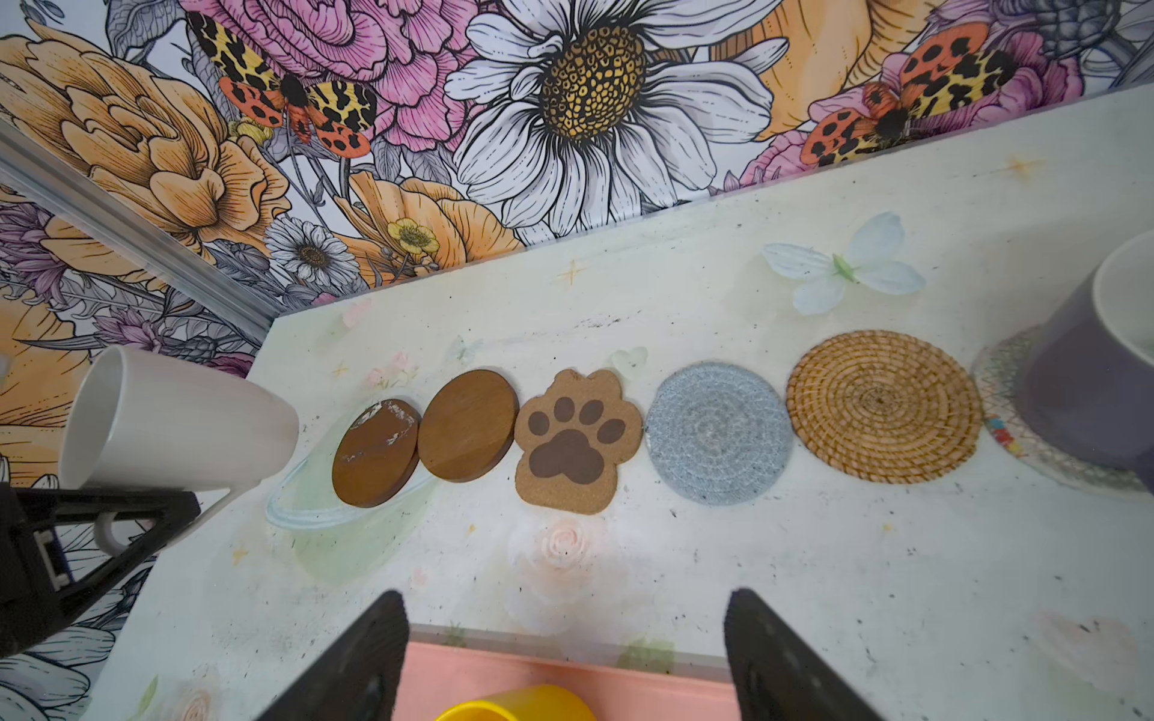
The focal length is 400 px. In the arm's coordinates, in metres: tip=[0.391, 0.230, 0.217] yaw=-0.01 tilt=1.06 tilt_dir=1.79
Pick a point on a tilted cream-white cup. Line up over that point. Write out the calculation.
Tilted cream-white cup: at (181, 423)
Spot straight below the gripper: (683, 630)
Offset right in the picture ≈ -0.245 m
Offset up in the picture ≈ 0.100 m
Picture right, in the arm's axes = (cos(yaw), sin(yaw)) = (cos(-0.01), sin(-0.01)) = (1.000, -0.010)
Picture up, in the arm's axes = (-sin(yaw), cos(yaw)) = (0.010, 1.000)
Move = offset right * picture right + offset up * picture up = -0.245 * (1.000, -0.010) + 0.100 * (0.010, 1.000) = (-0.244, 0.102) m
Goal = tip + move = (0.391, 0.230) + (-0.244, 0.102) = (0.147, 0.332) m
Length of the move = sqrt((-0.244)^2 + 0.102^2) = 0.264 m
Already lined up (within 0.02 m)? 0.264 >= 0.02, so no
